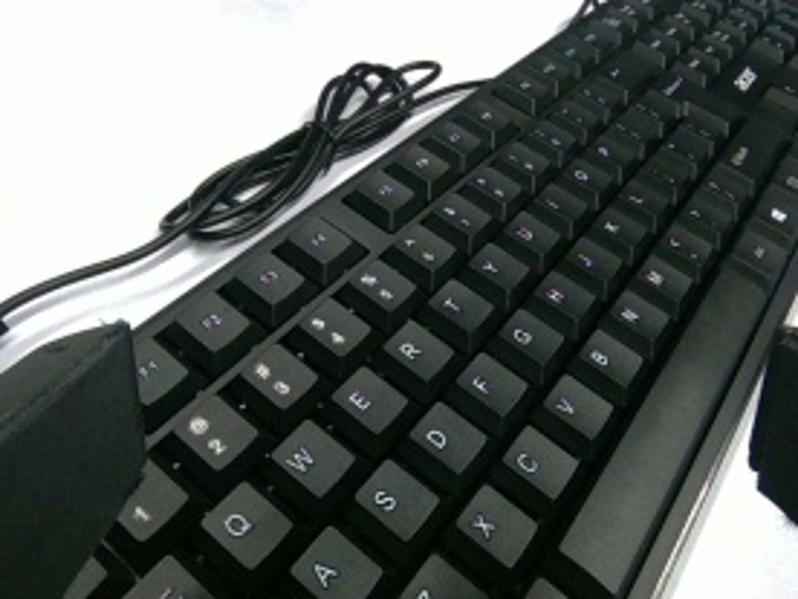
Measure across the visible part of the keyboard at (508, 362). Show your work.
Physical size ≈ 13.1 cm
Edges: (251, 246), (718, 457)
Size in the image = √((718 − 251)² + (457 − 246)²) = 512 px
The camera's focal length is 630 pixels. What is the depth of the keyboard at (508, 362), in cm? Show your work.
Depth = focal length × physical size / size in the image = 630 × 13.1 / 512 = 16.1 cm
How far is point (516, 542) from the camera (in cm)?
13.0
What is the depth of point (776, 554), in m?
0.15
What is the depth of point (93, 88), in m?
0.24
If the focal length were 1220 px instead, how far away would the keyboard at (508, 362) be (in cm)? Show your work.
Depth = focal length × physical size / size in the image = 1220 × 13.1 / 512 = 31.2 cm
